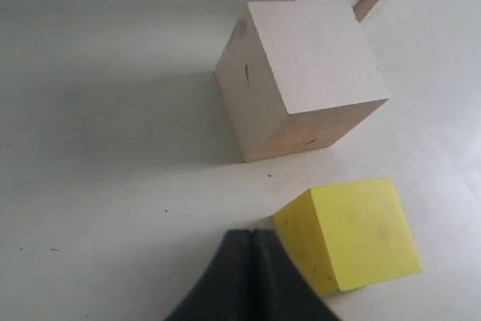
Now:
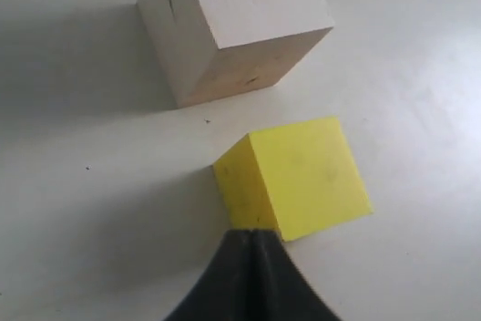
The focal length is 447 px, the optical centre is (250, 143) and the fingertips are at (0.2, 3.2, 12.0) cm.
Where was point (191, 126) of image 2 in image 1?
[255, 179]
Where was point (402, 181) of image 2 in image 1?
[451, 245]
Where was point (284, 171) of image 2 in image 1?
[341, 225]
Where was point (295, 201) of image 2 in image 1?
[351, 254]
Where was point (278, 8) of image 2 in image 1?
[340, 81]
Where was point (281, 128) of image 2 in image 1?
[339, 185]
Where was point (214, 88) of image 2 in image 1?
[278, 146]
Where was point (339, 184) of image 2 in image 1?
[391, 242]
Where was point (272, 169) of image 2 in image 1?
[331, 222]
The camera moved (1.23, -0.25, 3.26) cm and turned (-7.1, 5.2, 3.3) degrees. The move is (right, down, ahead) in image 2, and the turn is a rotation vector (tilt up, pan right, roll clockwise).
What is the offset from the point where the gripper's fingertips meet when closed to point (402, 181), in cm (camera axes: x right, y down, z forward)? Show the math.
Match in image 1: (451, 245)
Lens distortion: small
Without the rotation = (451, 245) rotated by (7.1, -5.2, -3.3) degrees = (404, 176)
Shift in y = 176 - 181 = -5 px, too small to triangulate
Depth by eye: about 34.6 cm
Right of the camera: about 11.6 cm
Down from the camera: about 2.9 cm
From the fingertips = (right, down, depth) - fingertips = (11.6, 2.9, 34.6) - (0.2, 3.2, 12.0) = (11.4, -0.3, 22.6) cm
Between the fingers? no
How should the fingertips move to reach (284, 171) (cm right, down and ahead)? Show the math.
Match in image 1: (341, 225)
Lens distortion: small
Without the rotation = (341, 225) rotated by (7.1, -5.2, -3.3) degrees = (301, 164)
Shift in x = 301 - 284 = 17 px
Pixels from centre = 301 - 250 = 51 px
Depth = (focal length * move right - pixels from centre * move ahead) / shift = (447 * 1.23 - 51 * 3.26) / 17 = (549.81 - 166.26) / 17 = 383.55 / 17 = 22.6 cm
Right of the camera = (x - centre x) * depth / focal length = (284 - 250) * 22.6 / 447 = 1.7 cm
Down from the camera = (y - centre y) * depth / focal length = (171 - 143) * 22.6 / 447 = 1.4 cm
From the fingertips = (right, down, depth) - fingertips = (1.7, 1.4, 22.6) - (0.2, 3.2, 12.0) = (1.5, -1.8, 10.6) cm
Between the fingers? no
